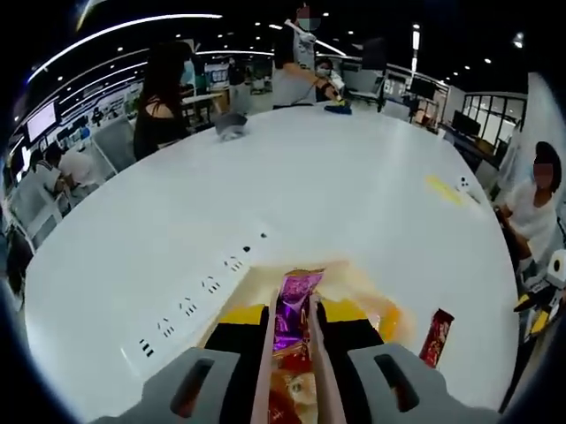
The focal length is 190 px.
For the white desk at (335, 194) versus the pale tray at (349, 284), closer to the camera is the pale tray.
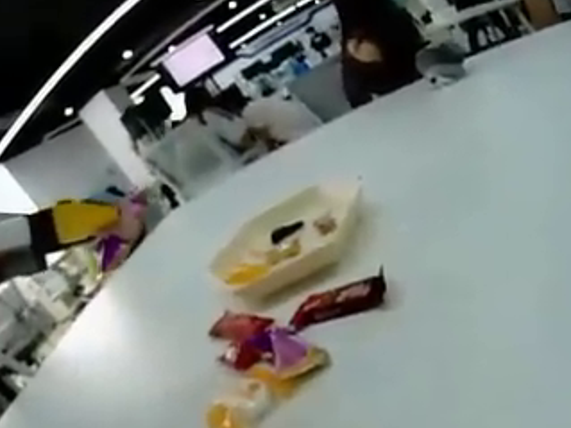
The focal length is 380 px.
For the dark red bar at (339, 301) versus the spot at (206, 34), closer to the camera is the dark red bar at (339, 301).
